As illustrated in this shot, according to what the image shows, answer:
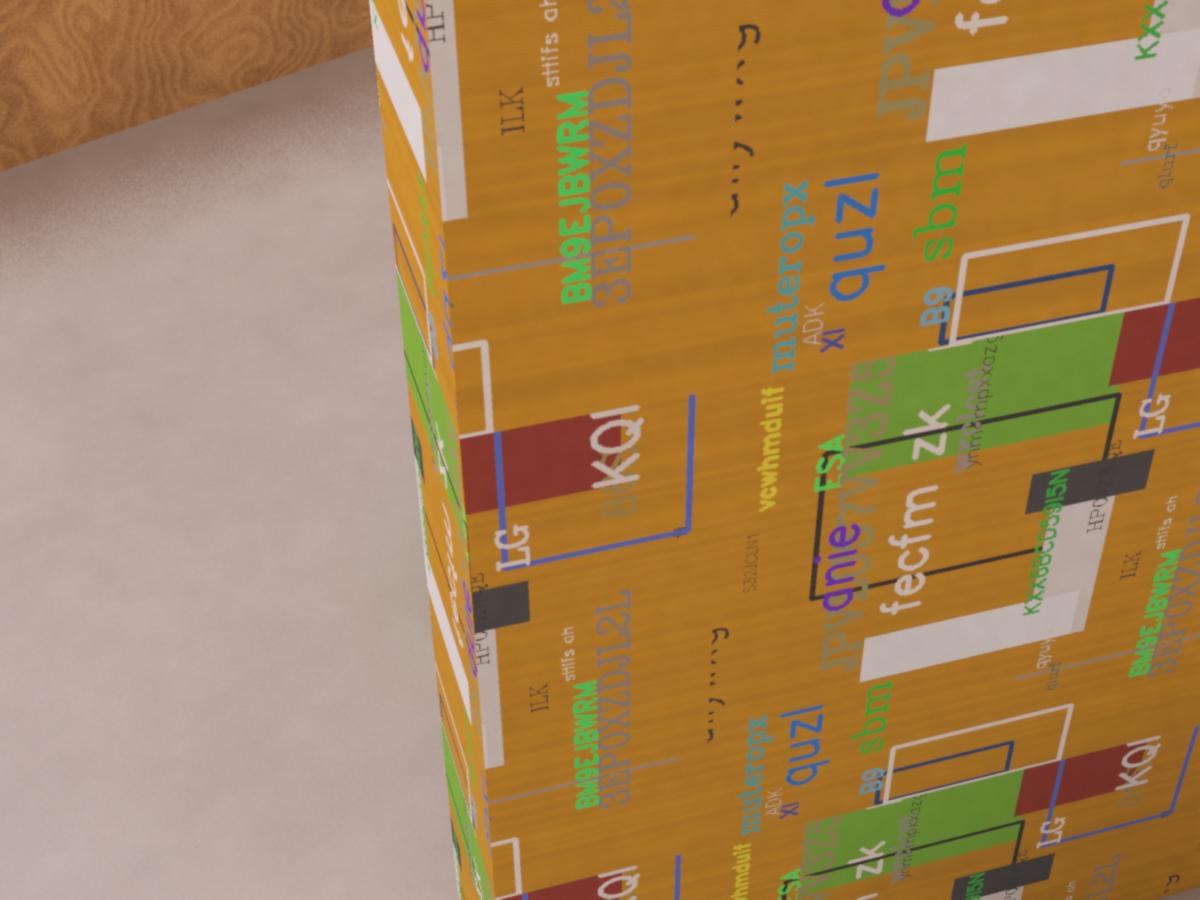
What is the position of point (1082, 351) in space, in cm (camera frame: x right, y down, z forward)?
(9.3, -1.9, 34.3)

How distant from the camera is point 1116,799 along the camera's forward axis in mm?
444

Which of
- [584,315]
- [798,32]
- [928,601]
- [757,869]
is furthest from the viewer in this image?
[757,869]

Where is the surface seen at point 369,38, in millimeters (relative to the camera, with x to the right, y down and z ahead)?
(-112, -200, 864)

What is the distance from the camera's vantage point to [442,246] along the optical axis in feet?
0.95

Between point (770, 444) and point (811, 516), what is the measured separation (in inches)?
0.90

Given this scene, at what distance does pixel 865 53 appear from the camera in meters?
0.29

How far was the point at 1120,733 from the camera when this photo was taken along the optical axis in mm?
427

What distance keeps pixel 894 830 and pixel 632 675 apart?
0.325 feet

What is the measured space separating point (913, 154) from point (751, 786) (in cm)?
15.9

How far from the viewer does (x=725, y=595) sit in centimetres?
35.7

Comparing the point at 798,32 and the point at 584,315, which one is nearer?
the point at 798,32

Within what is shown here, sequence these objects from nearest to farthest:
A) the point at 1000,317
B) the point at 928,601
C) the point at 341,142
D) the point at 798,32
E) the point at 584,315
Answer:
1. the point at 798,32
2. the point at 584,315
3. the point at 1000,317
4. the point at 928,601
5. the point at 341,142

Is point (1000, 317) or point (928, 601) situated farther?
point (928, 601)

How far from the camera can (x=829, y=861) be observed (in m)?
0.42

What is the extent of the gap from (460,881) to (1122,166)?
260mm

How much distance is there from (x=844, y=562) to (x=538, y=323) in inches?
3.75

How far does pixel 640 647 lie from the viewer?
35.9 cm

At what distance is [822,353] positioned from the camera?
0.32 m

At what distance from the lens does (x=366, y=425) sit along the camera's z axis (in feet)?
2.11

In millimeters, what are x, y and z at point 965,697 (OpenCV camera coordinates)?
(82, 56, 400)

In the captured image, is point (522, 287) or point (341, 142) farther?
point (341, 142)

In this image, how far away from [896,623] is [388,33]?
0.16m
